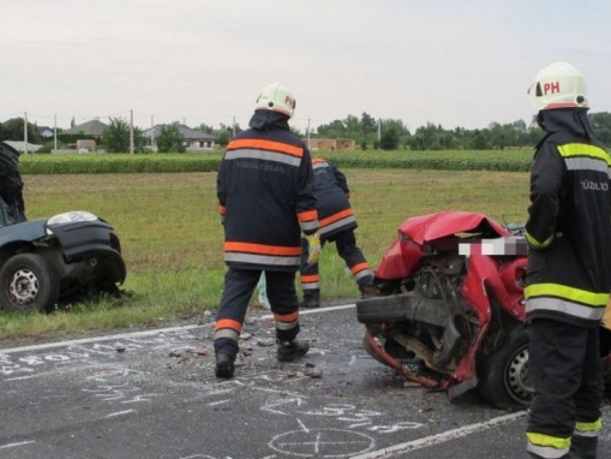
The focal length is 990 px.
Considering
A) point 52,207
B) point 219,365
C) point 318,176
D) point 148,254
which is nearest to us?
point 219,365

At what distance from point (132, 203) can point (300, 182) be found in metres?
22.8

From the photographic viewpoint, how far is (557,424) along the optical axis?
4568mm

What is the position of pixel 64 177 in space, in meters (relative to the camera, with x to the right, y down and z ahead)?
(-11.58, -2.51, 48.39)

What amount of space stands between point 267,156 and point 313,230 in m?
0.60

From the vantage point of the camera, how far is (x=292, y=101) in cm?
695

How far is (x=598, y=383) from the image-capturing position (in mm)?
4828

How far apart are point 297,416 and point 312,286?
3.97m

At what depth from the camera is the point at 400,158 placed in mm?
66153

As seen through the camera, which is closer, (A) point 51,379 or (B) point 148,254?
(A) point 51,379

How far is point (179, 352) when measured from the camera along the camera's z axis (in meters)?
7.35

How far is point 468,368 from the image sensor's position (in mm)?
5630

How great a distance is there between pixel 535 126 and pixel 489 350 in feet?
4.61

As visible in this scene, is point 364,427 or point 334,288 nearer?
point 364,427

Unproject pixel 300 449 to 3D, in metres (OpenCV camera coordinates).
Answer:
(-0.02, 1.10, 4.96)

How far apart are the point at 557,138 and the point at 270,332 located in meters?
4.05

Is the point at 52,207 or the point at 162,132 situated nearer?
the point at 52,207

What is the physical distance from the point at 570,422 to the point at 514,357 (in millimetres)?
1044

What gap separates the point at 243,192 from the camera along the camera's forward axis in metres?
6.80

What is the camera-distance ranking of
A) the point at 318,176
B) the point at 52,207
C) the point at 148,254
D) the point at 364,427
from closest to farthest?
1. the point at 364,427
2. the point at 318,176
3. the point at 148,254
4. the point at 52,207

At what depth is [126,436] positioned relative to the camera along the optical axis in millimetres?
5220

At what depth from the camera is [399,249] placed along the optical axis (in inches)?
249

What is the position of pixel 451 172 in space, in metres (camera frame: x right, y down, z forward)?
(8.29, -3.23, 55.81)
